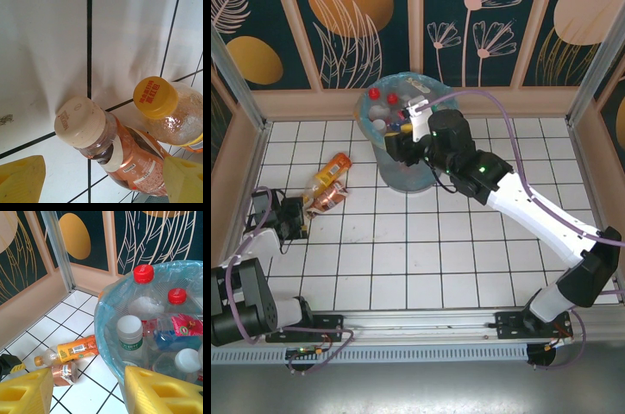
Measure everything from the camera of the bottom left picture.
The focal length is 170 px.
Looking through the camera, the red-capped bottle at pixel <142, 273> is about 9.8 inches away.
In the end effector frame, the vertical misalignment between the approach axis and the red-capped bottle at pixel <142, 273> is 0.6 inches up.
Compared with the fingertips, the red-capped bottle at pixel <142, 273> sits off to the side by 3.3 inches right.
